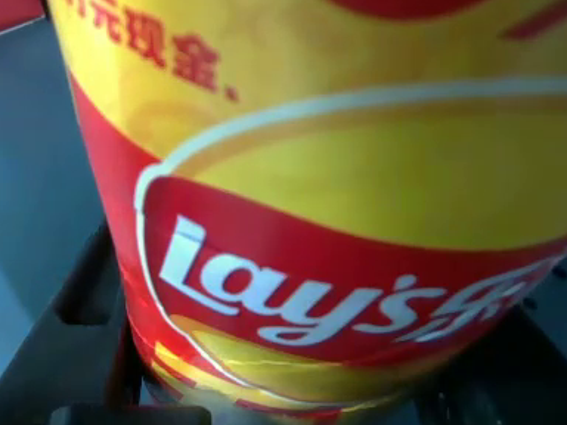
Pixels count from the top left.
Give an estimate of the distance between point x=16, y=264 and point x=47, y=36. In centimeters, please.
23.3 centimetres
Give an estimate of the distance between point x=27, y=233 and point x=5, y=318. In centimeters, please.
5.2 centimetres
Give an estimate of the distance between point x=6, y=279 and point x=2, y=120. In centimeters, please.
14.1 centimetres
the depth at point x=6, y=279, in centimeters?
23.7 centimetres
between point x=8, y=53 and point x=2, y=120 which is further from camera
point x=8, y=53
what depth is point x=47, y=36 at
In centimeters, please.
38.3 centimetres
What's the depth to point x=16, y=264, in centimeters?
24.3 centimetres
